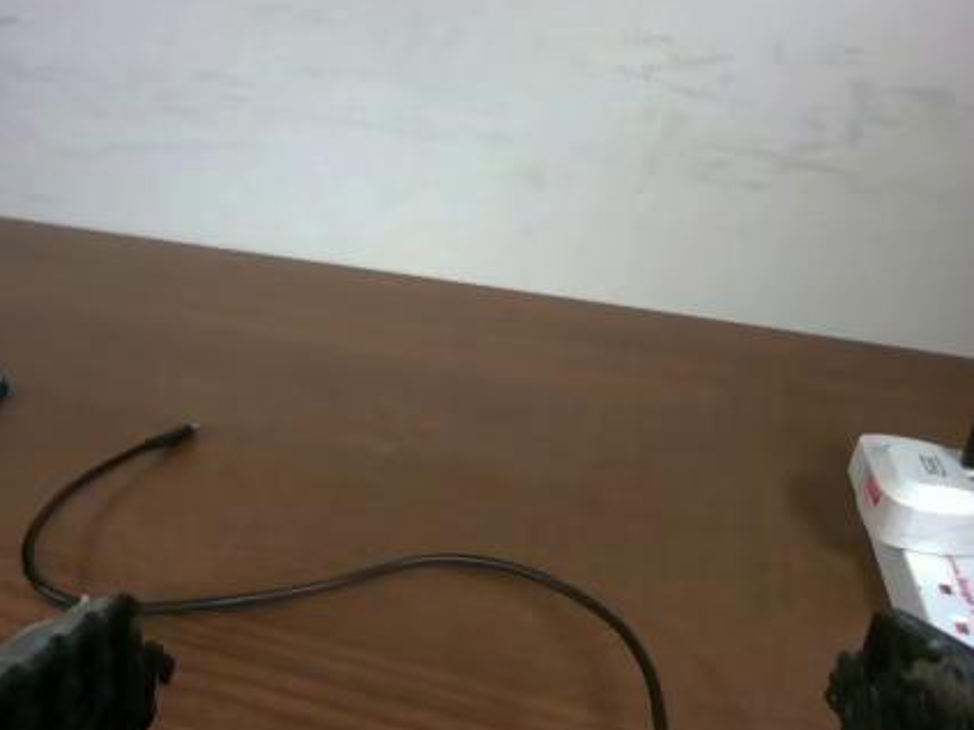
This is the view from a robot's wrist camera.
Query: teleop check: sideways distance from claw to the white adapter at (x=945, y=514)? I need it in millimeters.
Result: 195 mm right or so.
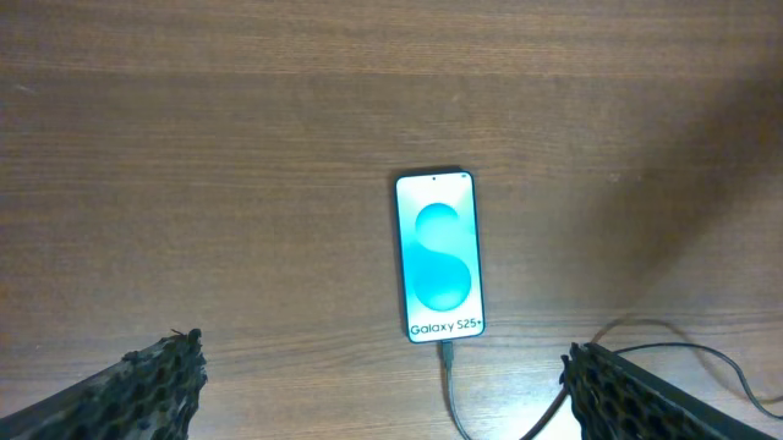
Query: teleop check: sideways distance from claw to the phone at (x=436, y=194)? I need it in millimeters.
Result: 41 mm right or so.
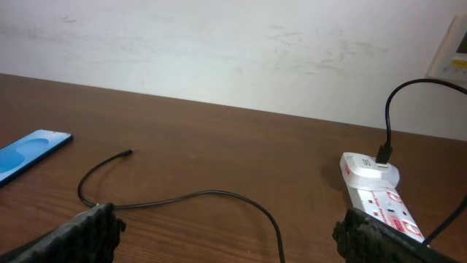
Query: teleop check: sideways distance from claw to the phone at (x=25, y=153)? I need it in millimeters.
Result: 339 mm left or so.
